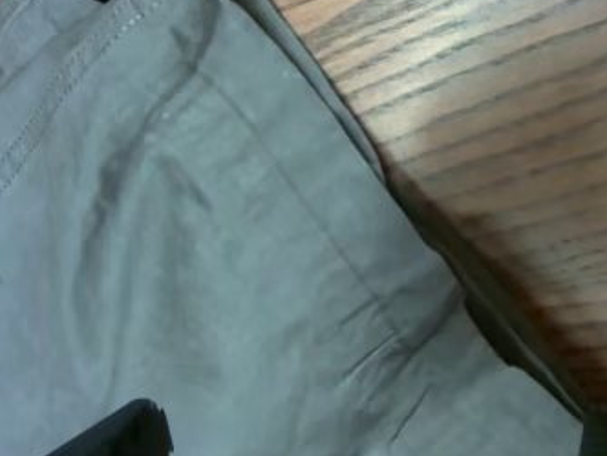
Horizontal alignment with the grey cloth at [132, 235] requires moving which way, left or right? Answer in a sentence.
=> To grasp the grey cloth at [132, 235], the jaws have to slide left.
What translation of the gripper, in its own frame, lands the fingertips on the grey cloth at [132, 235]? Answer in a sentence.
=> In the gripper frame, the offset from the fingertips to the grey cloth at [132, 235] is 4.1 in to the left, 1.6 in down and 6.0 in forward.
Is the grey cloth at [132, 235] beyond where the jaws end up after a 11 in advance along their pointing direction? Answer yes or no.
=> no
